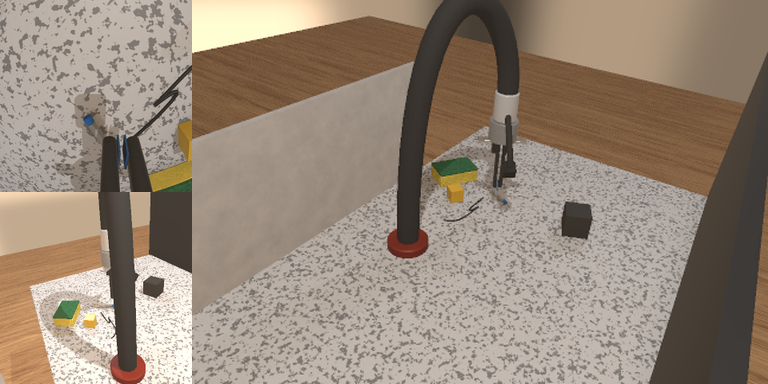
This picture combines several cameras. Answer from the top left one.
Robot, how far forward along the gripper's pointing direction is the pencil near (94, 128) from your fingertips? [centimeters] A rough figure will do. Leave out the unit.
6
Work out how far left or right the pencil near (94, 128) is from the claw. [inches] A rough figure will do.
left by 1
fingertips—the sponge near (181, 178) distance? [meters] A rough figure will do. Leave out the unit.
0.15
